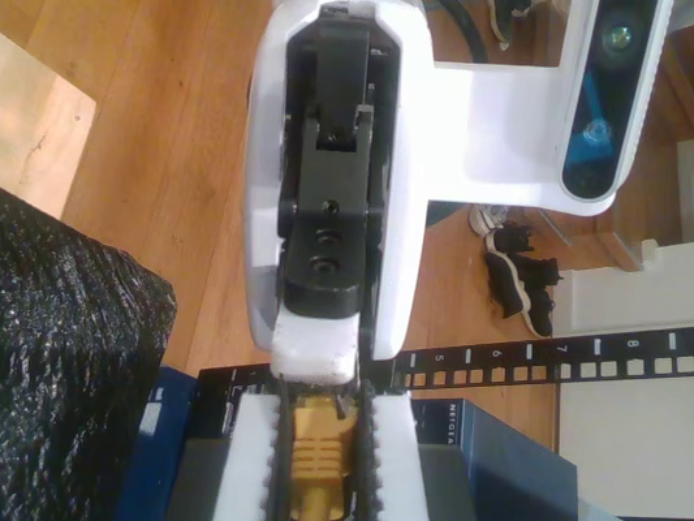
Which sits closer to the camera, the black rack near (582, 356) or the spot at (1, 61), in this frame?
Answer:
The black rack near (582, 356) is nearer.
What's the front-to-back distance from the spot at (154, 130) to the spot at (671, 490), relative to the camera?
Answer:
I'd say 4.2 ft.
